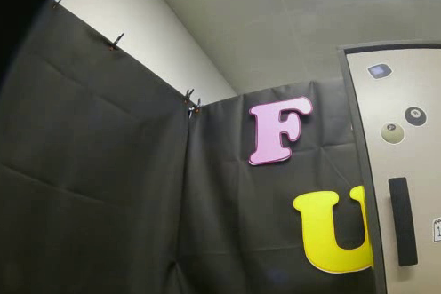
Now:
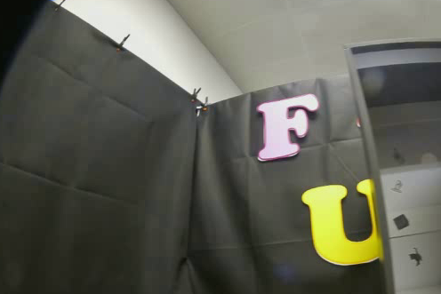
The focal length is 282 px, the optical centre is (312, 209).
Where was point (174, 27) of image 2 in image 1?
[170, 28]
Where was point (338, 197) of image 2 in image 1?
[330, 203]
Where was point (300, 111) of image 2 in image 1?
[292, 114]
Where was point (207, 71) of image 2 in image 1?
[201, 72]
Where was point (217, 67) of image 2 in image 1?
[211, 68]
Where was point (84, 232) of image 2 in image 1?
[73, 235]
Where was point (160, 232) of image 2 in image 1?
[150, 235]
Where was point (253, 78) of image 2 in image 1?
[248, 80]
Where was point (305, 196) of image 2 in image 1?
[296, 202]
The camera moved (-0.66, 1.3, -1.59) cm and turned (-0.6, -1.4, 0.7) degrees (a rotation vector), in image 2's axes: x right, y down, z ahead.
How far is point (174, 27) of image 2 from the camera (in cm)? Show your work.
Match in image 1: (170, 28)
Lens distortion: too large to triangulate
Depth ≈ 178.6 cm
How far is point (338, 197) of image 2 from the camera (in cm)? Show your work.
Match in image 1: (330, 203)
Lens distortion: small
With the camera's turn undone = (330, 203) rotated by (0.6, 1.4, -0.7) degrees = (337, 200)
Disparity in y = 200 - 197 = 3 px, too small to triangulate
Depth ≈ 107.1 cm
